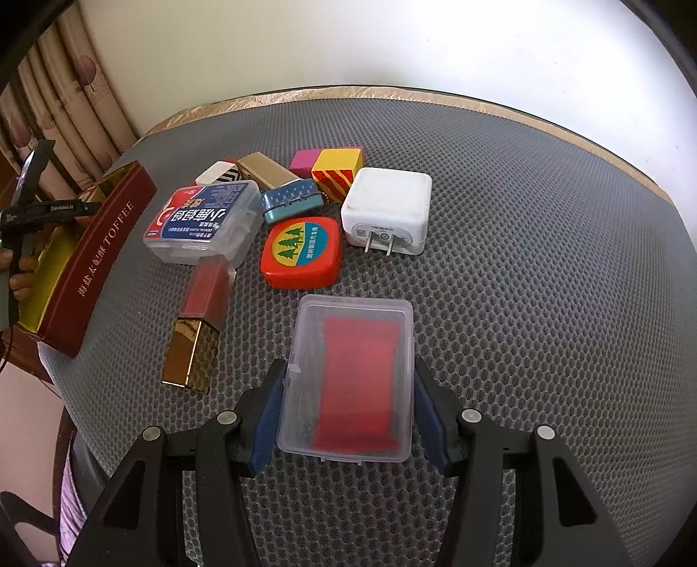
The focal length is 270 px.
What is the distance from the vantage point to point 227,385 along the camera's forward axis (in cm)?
15.3

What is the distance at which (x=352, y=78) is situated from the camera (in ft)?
1.295

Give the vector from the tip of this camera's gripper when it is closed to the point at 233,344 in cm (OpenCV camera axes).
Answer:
(-7.9, -0.8, 3.7)

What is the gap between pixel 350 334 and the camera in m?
0.115

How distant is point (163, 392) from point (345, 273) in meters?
0.165

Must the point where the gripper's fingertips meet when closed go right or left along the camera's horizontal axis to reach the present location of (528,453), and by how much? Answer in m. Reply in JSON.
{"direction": "right", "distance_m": 0.055}

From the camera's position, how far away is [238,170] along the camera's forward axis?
233mm

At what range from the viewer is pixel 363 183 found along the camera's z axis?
0.591ft

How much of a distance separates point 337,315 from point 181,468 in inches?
3.53

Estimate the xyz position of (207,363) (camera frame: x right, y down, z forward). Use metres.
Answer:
(-0.094, 0.040, 0.157)

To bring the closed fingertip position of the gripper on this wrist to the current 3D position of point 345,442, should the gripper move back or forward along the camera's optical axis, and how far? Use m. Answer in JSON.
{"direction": "back", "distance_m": 0.034}

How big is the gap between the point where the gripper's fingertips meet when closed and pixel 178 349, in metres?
0.116

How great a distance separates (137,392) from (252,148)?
1.036 feet

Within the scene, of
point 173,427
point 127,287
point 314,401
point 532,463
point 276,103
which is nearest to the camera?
point 532,463

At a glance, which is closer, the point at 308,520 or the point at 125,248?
the point at 308,520

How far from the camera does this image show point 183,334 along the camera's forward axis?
0.153 m

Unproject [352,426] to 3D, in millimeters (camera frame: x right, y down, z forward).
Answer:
(1, 49, 97)

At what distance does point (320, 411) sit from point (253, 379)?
0.072 m

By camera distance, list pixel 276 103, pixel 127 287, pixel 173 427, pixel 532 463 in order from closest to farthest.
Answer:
1. pixel 532 463
2. pixel 173 427
3. pixel 127 287
4. pixel 276 103

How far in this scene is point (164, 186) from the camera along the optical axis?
0.280 metres

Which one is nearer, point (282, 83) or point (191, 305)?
point (191, 305)

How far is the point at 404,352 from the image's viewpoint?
4.29 inches

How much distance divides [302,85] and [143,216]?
1.360 ft

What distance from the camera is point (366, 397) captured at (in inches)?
3.99

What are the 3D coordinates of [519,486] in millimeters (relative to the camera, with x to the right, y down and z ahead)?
(54, 59, 57)
